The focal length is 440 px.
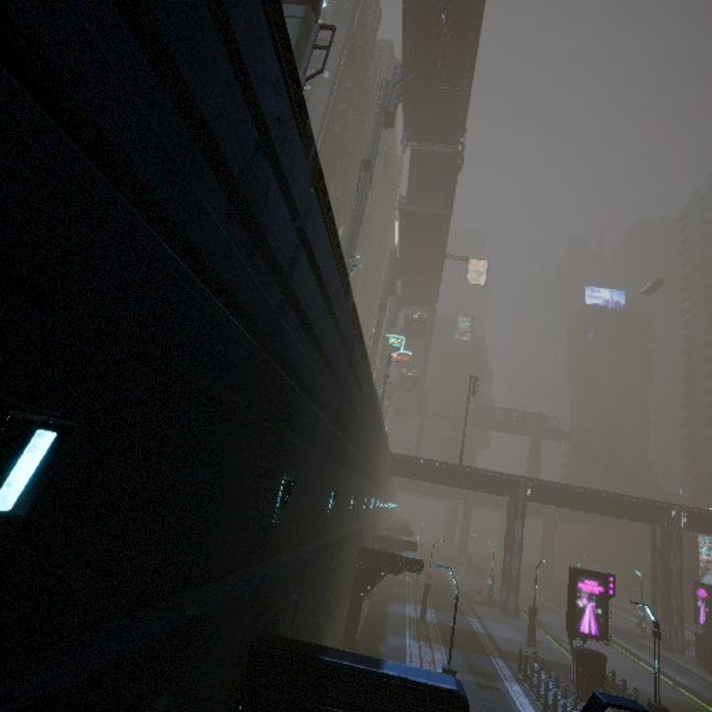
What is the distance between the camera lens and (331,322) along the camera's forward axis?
9.45m

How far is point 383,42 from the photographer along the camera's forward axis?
7003 centimetres

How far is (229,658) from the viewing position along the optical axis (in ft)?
21.3

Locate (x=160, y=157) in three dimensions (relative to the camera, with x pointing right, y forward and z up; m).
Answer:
(-1.43, 3.34, 1.46)

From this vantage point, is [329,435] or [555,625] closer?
[329,435]

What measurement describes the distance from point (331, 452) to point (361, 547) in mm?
14723

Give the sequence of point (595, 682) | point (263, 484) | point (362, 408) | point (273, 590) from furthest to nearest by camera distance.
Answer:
1. point (595, 682)
2. point (362, 408)
3. point (273, 590)
4. point (263, 484)

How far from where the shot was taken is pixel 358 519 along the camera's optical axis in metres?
23.8

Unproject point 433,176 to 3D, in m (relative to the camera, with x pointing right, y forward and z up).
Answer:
(8.12, 45.69, 18.64)

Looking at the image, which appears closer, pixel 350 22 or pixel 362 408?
pixel 362 408

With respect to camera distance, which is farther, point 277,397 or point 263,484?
point 263,484

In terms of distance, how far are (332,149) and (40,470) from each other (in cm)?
4638

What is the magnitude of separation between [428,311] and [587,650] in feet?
181

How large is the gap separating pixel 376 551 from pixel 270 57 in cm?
2374

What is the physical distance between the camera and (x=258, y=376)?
607cm

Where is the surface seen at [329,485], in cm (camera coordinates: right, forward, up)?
(-77, 1353, -397)

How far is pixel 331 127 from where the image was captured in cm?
4067

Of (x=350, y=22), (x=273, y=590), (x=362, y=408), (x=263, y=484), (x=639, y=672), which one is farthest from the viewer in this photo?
(x=350, y=22)

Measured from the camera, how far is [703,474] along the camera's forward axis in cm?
7512

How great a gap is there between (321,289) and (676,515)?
1775 inches

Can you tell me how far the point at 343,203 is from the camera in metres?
49.2

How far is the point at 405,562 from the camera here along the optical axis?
23.6 metres

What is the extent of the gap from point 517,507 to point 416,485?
118 ft
